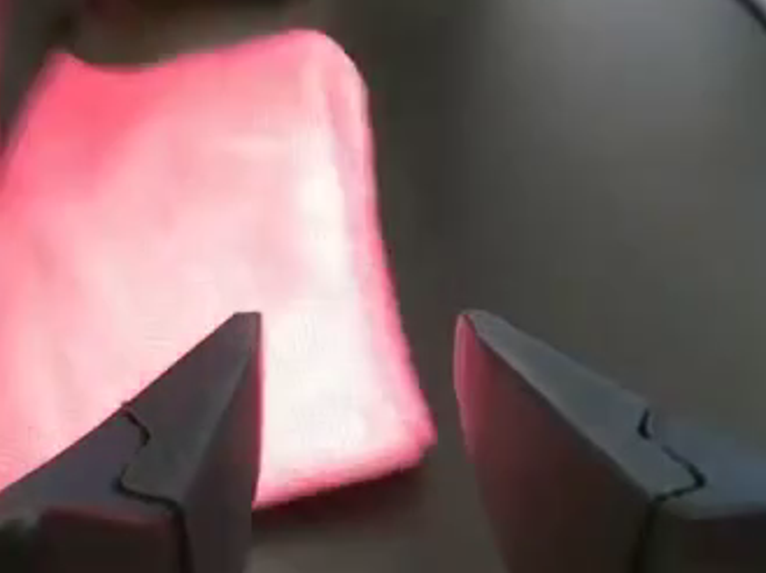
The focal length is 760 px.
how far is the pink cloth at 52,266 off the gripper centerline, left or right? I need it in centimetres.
Left 8.1 cm.
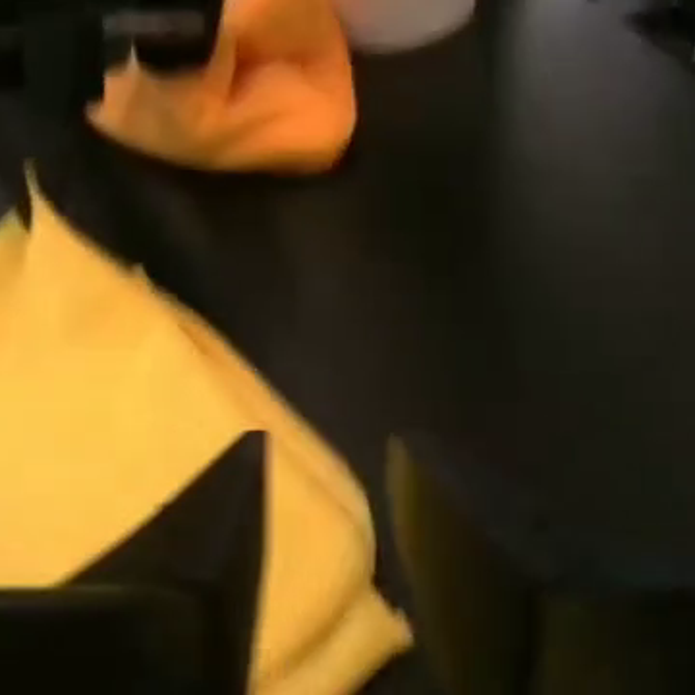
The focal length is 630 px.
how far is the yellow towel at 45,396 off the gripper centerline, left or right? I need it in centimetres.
Left 10.0 cm.
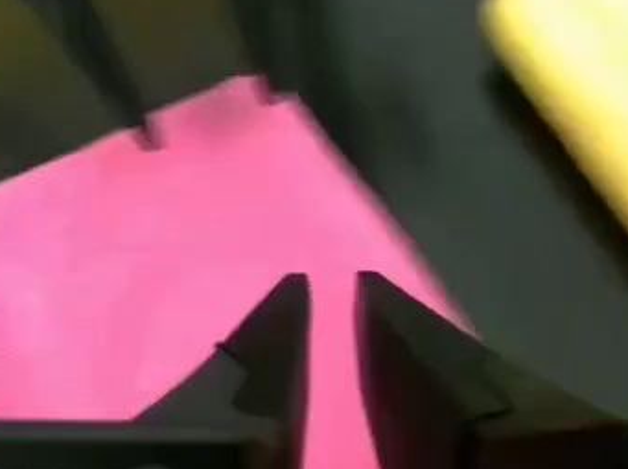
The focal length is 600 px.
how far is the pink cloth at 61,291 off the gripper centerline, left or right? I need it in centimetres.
Left 7.7 cm.
